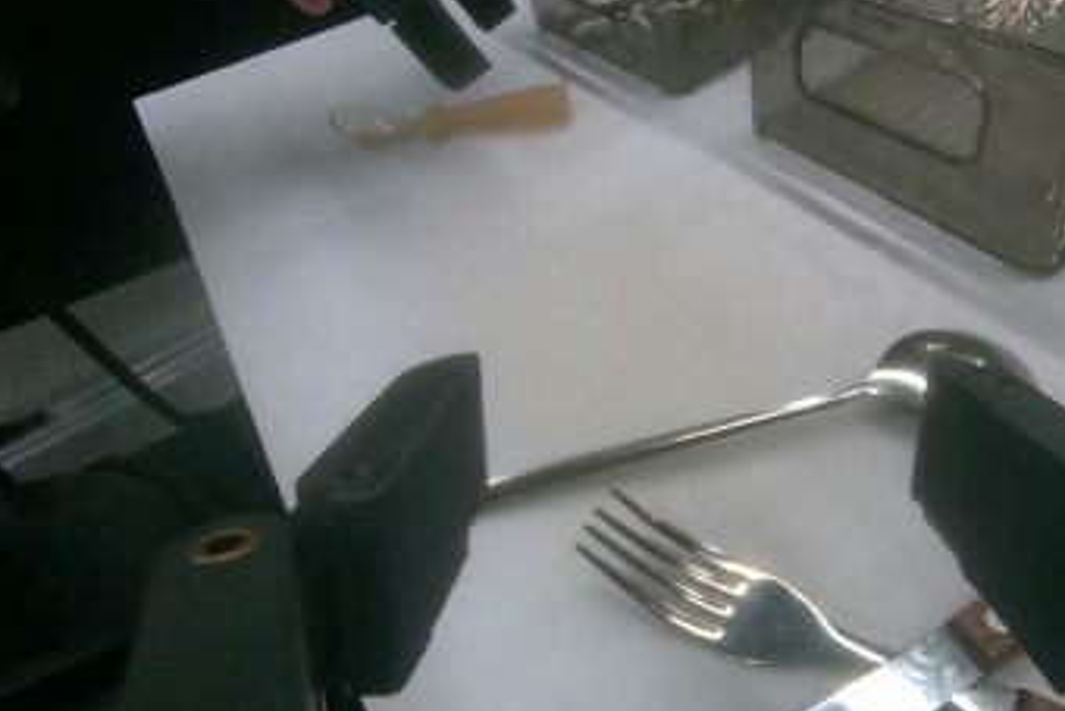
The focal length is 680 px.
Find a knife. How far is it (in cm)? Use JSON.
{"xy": [928, 687], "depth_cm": 15.0}
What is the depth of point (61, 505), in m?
0.262
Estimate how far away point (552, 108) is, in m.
0.352
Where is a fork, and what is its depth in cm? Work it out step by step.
Position in the image: (728, 602)
Edges: (586, 527), (846, 666)
Apparent size = √((846 − 586)² + (666 − 527)²) = 295 px
Actual size ≈ 7.6 cm
Depth = focal length × actual size ÷ apparent size = 680 × 7.6 ÷ 295 = 17.5 cm
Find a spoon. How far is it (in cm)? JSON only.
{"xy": [900, 377], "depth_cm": 20.4}
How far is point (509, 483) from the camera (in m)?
0.210
